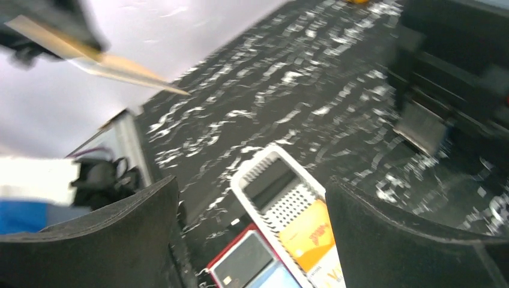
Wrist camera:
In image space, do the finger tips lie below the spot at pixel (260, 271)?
No.
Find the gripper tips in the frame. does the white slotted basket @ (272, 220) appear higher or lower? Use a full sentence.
The white slotted basket @ (272, 220) is lower in the frame.
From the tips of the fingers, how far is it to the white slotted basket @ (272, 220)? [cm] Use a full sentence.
Measured from the fingertips, the white slotted basket is 29.3 cm away.
